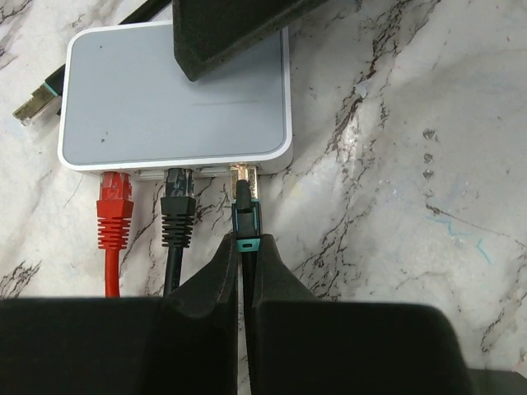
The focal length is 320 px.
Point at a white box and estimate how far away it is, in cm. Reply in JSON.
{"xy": [165, 99], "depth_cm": 13.7}
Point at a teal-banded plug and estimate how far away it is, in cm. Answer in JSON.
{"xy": [245, 210], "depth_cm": 13.2}
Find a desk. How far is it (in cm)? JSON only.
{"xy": [412, 164], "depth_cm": 14.8}
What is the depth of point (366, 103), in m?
0.154
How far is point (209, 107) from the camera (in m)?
0.134
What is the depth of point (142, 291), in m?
0.160
